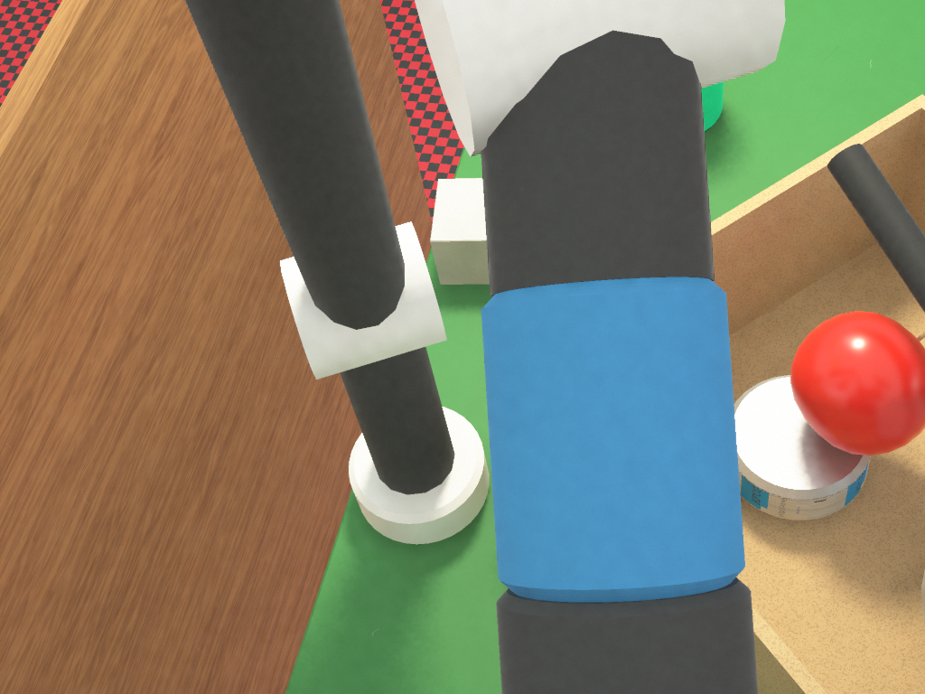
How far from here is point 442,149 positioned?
88.78 inches

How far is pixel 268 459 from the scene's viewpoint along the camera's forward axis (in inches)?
54.04

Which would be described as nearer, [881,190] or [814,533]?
[881,190]

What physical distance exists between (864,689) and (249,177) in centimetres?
72.9

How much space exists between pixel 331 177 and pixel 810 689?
1.067 feet

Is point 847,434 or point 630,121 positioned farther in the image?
point 847,434

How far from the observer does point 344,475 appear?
5.293 ft

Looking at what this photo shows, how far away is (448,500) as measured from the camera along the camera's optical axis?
80.7 centimetres

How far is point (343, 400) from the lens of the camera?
1574 mm

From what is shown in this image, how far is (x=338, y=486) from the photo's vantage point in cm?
159.6

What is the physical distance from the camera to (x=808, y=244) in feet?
2.82

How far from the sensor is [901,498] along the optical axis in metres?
0.80

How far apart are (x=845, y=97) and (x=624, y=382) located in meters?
0.79

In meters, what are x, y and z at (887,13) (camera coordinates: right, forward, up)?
(0.323, 1.034, 0.254)

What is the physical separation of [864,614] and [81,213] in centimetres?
58.9

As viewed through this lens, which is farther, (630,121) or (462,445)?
(462,445)

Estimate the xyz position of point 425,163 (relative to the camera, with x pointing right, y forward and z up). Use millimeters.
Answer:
(-60, 2243, 303)
